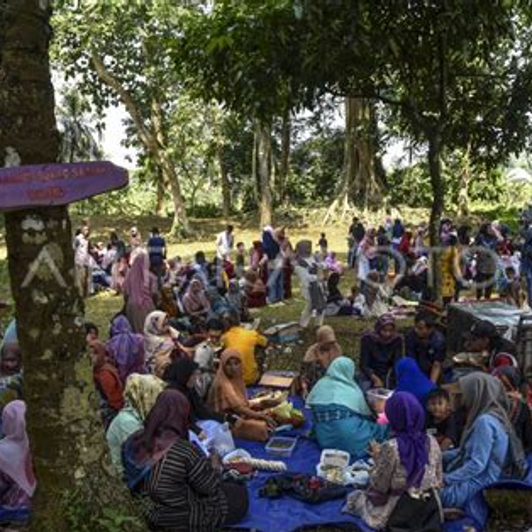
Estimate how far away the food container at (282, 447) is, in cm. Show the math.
Opposite edges: (264, 446), (296, 445)
Physical size ≈ 26.7 cm
Size in pixels = √((296 - 264)² + (446 - 445)²) = 32 px
Focal length ≈ 700 px
Depth = focal length × physical size / size in pixels = 700 × 26.7 / 32 = 584.1 cm
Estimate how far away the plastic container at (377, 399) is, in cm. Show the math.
Opposite edges: (365, 394), (392, 394)
Physical size ≈ 24.9 cm
Size in pixels = 392 - 365 = 27 px
Depth = focal length × physical size / size in pixels = 700 × 24.9 / 27 = 645.6 cm
